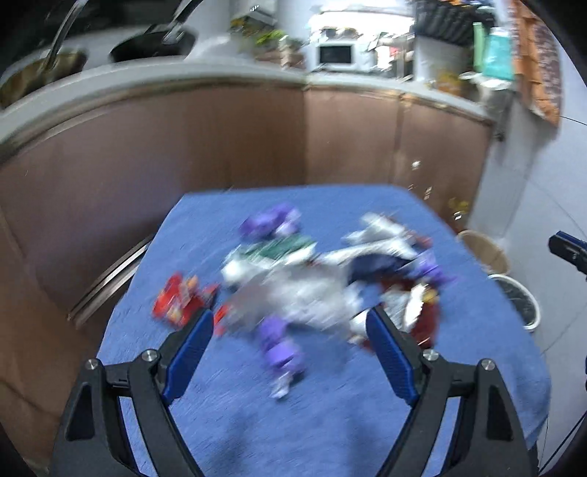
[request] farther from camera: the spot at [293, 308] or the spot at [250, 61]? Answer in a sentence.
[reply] Measured from the camera, the farther of the spot at [293, 308] and the spot at [250, 61] is the spot at [250, 61].
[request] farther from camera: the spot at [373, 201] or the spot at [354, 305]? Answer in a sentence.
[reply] Measured from the camera, the farther of the spot at [373, 201] and the spot at [354, 305] is the spot at [373, 201].
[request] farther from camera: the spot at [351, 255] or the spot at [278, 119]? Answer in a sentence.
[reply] Measured from the camera, the farther of the spot at [351, 255] and the spot at [278, 119] is the spot at [278, 119].
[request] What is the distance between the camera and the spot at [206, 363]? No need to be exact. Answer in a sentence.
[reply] The spot at [206, 363] appears at a camera distance of 20 cm.
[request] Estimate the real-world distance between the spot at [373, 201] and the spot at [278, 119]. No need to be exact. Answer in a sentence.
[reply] The spot at [373, 201] and the spot at [278, 119] are 55 cm apart.
